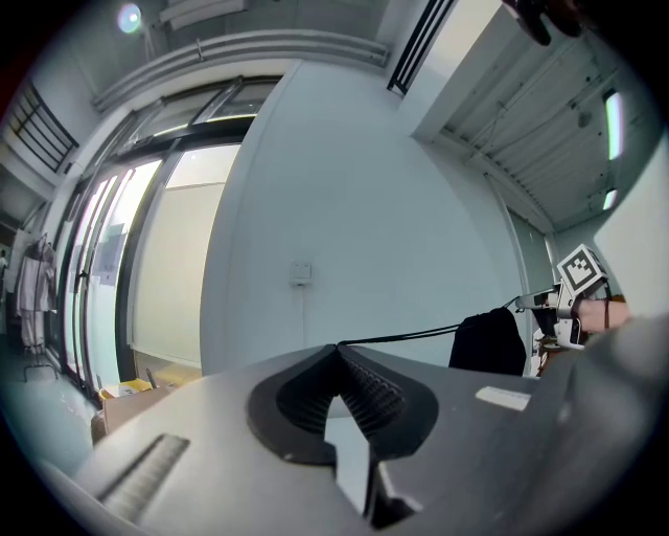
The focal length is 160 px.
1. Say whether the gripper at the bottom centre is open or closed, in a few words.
closed, pinching a cord
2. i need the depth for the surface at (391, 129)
97.9 centimetres
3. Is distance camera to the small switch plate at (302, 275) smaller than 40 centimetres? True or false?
false
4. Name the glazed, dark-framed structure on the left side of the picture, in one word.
door
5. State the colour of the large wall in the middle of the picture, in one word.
white
